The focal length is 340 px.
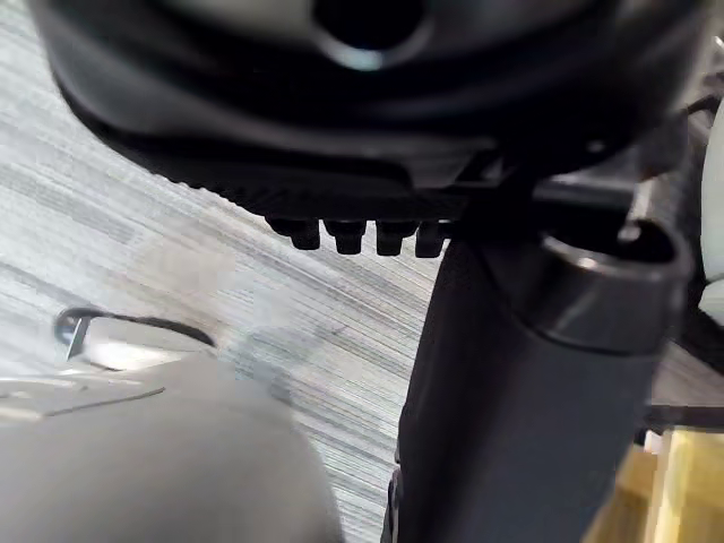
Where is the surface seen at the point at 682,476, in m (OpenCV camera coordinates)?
(0.348, 0.214, 0.377)

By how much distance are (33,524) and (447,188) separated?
14.1 cm

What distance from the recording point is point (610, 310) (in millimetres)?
39

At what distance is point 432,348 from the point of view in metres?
0.060

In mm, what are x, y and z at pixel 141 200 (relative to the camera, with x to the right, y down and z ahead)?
(-353, -132, 511)

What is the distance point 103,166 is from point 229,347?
1.072 feet

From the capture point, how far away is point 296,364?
0.539 meters

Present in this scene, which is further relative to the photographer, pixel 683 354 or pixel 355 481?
pixel 683 354

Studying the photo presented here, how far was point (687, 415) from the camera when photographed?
14.80 inches

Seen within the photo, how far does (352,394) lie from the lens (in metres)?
0.558

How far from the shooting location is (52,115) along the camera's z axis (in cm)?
49.2

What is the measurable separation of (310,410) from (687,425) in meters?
0.478

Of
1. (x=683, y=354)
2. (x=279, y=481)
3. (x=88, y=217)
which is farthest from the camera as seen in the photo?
(x=683, y=354)

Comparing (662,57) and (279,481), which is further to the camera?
(279,481)

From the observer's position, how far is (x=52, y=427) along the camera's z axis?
142 mm

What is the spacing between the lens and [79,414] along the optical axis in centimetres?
16.3

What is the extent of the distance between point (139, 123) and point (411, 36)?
3.8cm

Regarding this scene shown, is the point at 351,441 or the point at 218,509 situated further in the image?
the point at 351,441

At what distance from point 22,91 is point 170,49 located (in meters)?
0.721

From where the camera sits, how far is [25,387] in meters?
0.188

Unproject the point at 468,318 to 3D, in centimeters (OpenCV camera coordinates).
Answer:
(1.4, 0.5, 5.1)

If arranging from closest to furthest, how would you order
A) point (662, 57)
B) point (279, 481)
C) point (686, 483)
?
point (662, 57) < point (279, 481) < point (686, 483)

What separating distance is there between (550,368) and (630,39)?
3.7cm
